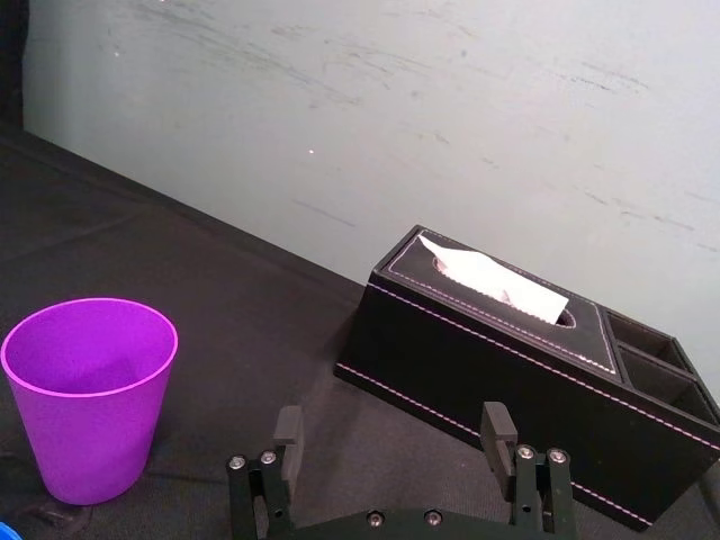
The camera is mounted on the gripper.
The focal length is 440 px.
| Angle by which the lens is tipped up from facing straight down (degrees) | 64 |
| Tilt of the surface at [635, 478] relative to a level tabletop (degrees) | 89 |
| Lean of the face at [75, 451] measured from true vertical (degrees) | 7 |
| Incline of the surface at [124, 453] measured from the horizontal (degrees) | 84 |
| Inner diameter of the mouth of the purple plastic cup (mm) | 61 |
